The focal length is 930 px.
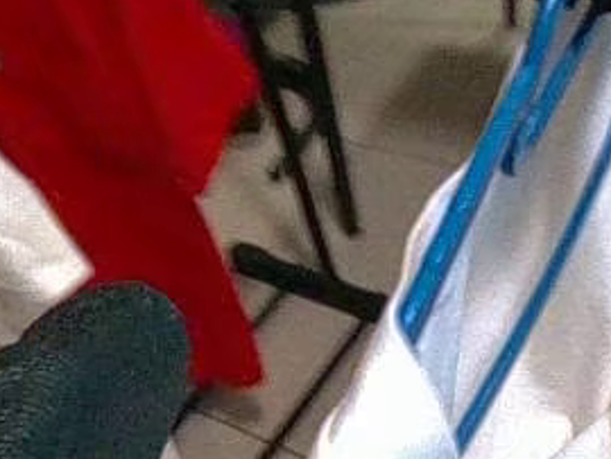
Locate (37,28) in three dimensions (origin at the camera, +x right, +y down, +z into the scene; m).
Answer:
(-0.192, -0.145, 0.689)

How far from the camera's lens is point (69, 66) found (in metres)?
0.71

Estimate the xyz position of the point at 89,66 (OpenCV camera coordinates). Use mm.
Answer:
(-159, -121, 708)

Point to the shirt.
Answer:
(566, 399)

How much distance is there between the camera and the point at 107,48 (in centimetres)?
70.3

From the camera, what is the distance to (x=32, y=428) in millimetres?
71

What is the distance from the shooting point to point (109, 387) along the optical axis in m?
0.08

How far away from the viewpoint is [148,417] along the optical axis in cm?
9.2

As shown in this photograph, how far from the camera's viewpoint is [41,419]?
0.236ft

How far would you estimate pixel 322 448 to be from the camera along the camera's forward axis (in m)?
0.16

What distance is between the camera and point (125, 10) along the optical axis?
0.68 m
